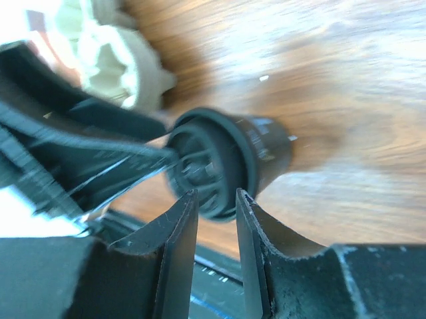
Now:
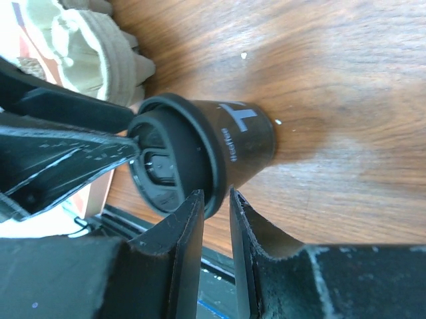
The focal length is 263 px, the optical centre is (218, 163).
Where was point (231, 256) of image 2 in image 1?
[238, 258]
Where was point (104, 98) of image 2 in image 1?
[132, 107]
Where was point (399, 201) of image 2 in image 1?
[396, 210]
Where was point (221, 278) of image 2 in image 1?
[227, 280]
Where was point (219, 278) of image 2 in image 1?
[225, 279]
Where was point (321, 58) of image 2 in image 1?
[334, 86]
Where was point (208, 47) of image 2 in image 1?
[230, 68]
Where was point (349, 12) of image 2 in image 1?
[359, 51]
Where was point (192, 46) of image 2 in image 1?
[215, 65]
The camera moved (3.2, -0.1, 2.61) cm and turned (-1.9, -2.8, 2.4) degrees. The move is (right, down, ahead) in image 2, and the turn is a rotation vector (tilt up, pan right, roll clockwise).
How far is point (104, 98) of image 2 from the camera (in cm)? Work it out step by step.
In image 1: (132, 107)
Lens distortion: small
Without the rotation = (132, 107) rotated by (1.9, 2.8, -2.4) degrees = (143, 102)
Disparity in x = 143 − 104 = 39 px
Pixels from centre = 143 − 218 = -75 px
Depth = (focal length × move right − pixels from centre × move ahead) ÷ disparity = (263 × 3.2 − (-75) × 2.61) ÷ 39 = (841.6 − (-195.75)) ÷ 39 = 1037.35 ÷ 39 = 26.6 cm
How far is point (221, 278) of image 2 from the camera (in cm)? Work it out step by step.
In image 1: (227, 280)
Lens distortion: small
Without the rotation = (227, 280) rotated by (1.9, 2.8, -2.4) degrees = (244, 269)
Disparity in x = 244 − 221 = 23 px
Pixels from centre = 244 − 218 = 26 px
Depth = (focal length × move right − pixels from centre × move ahead) ÷ disparity = (263 × 3.2 − 26 × 2.61) ÷ 23 = (841.6 − 67.86) ÷ 23 = 773.74 ÷ 23 = 33.6 cm
